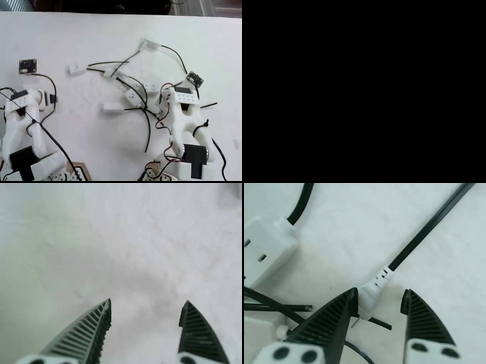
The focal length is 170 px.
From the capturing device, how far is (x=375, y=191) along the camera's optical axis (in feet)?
0.367

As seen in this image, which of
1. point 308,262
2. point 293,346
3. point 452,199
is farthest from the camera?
point 308,262

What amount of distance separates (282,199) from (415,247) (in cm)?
9.9

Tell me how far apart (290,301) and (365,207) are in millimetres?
99

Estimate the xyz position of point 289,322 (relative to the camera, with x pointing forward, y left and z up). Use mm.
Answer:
(150, 69, -43)

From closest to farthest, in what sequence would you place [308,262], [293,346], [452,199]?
[293,346], [452,199], [308,262]

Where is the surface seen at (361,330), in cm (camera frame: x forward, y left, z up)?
(14.8, 0.6, -5.0)

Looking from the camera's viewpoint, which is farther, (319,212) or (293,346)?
(319,212)

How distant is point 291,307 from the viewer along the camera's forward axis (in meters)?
0.141

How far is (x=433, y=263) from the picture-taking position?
0.127 m

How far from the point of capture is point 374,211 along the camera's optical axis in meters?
0.117

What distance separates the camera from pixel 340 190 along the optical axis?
11.3 cm

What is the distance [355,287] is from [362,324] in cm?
3.4

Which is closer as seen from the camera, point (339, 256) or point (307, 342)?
point (307, 342)

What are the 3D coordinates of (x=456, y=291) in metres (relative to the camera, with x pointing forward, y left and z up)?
(0.134, -0.069, -0.014)

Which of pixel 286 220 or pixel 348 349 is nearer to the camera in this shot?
pixel 286 220

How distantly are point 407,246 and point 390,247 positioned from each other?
0.47 inches

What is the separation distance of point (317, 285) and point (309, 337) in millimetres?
60

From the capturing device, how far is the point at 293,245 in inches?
4.82

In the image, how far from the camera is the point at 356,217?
0.119 meters

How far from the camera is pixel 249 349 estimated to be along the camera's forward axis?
15.5 cm

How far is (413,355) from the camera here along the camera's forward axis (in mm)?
71
